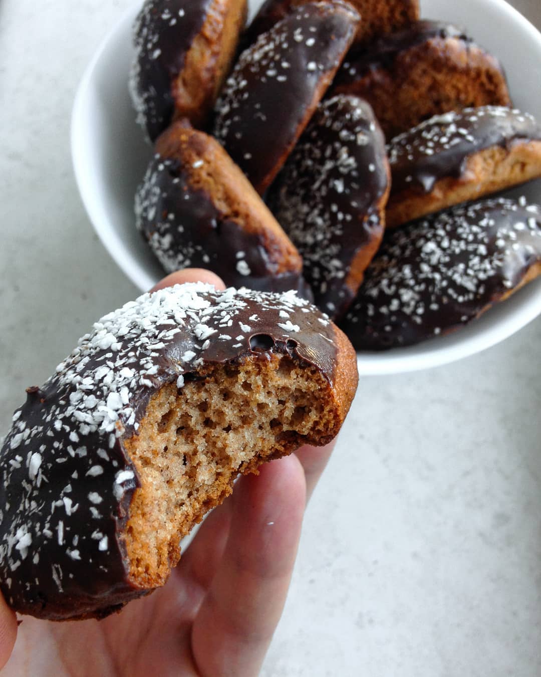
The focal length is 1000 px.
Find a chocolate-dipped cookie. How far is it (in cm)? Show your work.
Position in the image: (335, 198)
Endpoints: (329, 314), (341, 94)
Span in pixels = sqrt((341 - 329)**2 + (314 - 94)**2) = 220 px
Real span ~ 6.3 cm
Distance from the camera = focal length * real span / span in pixels = 1000 * 6.3 / 220 = 28.6 cm
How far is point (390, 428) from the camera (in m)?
0.328
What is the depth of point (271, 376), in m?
0.221
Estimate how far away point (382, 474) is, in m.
0.323
